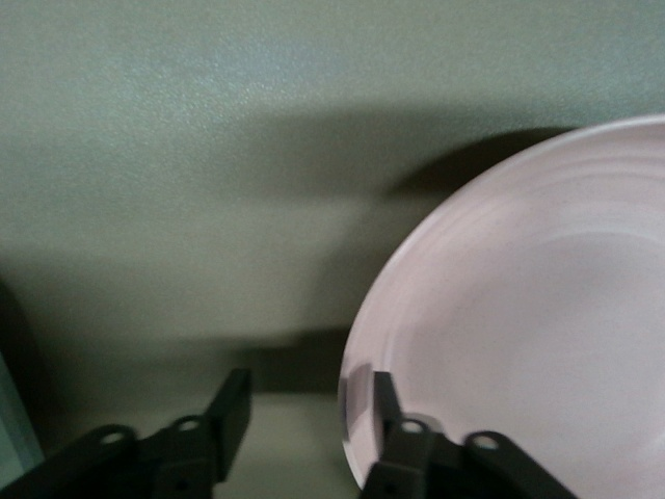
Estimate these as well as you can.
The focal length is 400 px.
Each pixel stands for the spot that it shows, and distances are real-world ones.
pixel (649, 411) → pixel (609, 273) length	7 centimetres
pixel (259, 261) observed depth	15 centimetres
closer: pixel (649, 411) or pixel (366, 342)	Pixel (366, 342)
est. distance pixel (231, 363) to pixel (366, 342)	6 centimetres
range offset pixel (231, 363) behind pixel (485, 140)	3 centimetres
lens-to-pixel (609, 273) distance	16 centimetres
